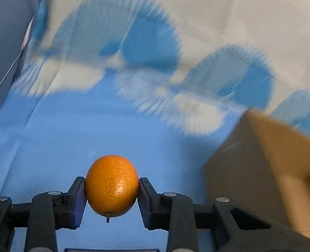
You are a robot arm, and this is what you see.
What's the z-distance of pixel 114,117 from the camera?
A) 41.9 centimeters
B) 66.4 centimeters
A
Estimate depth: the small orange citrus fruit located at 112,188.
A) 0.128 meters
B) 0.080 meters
A
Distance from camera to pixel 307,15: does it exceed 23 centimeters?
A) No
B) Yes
B
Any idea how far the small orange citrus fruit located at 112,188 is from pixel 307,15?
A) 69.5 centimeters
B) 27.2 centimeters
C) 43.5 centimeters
A
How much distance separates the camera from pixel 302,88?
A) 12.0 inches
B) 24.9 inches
B
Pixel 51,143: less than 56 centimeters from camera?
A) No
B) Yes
B
